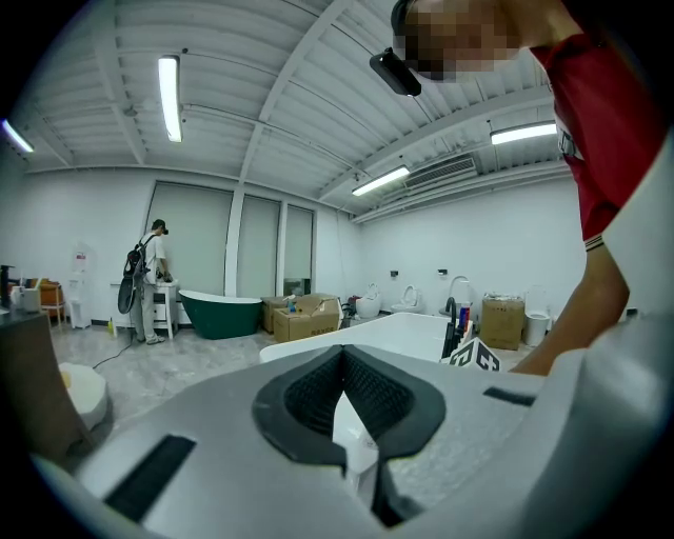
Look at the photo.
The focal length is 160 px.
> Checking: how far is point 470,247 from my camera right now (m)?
2.722 meters.
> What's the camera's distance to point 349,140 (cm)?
210.4 centimeters.
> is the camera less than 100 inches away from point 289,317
Yes.
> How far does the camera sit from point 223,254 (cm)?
277.4 centimeters.
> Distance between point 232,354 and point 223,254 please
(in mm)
2026 millimeters.
